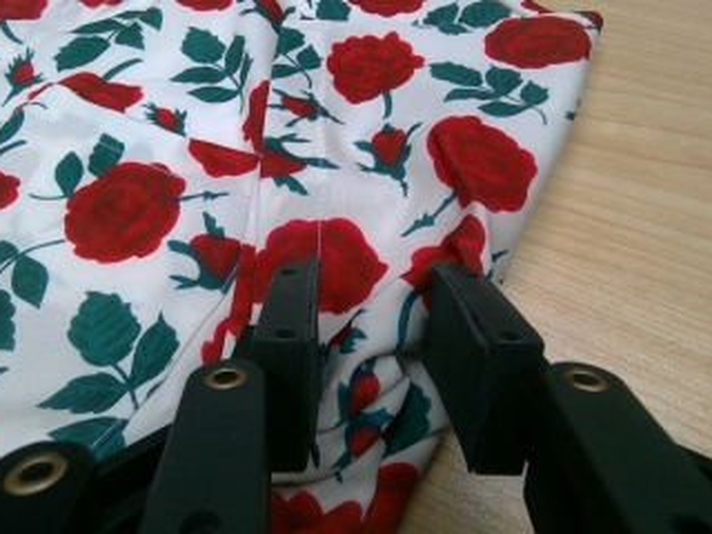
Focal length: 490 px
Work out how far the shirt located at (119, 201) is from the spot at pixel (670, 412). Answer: 13.7 centimeters
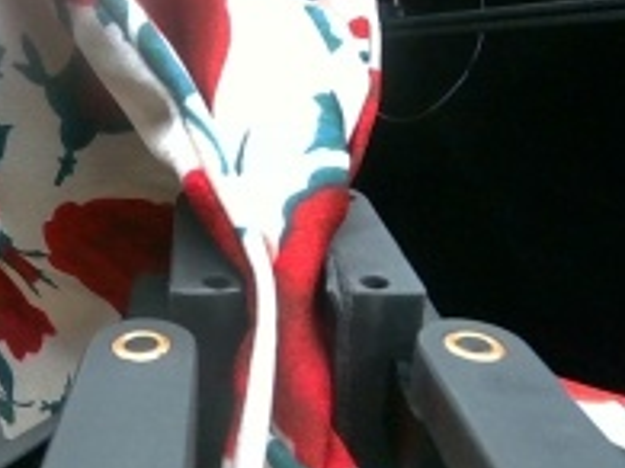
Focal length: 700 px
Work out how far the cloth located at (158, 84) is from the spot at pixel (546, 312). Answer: 131.8 centimeters
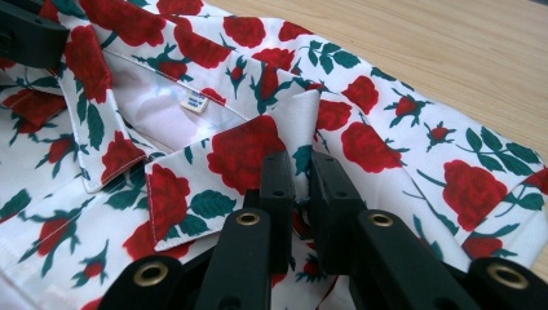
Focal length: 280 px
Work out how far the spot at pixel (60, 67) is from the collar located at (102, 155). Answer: 5.3 centimeters
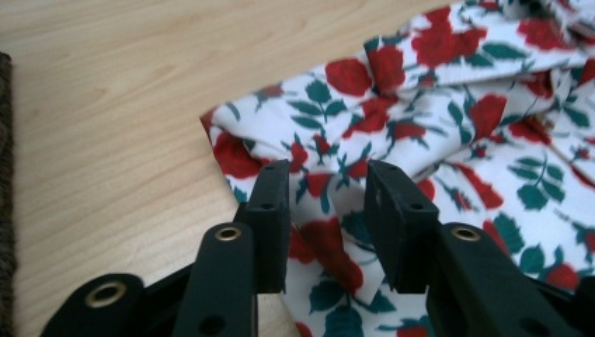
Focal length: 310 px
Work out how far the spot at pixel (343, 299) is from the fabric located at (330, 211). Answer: 3.9 centimeters
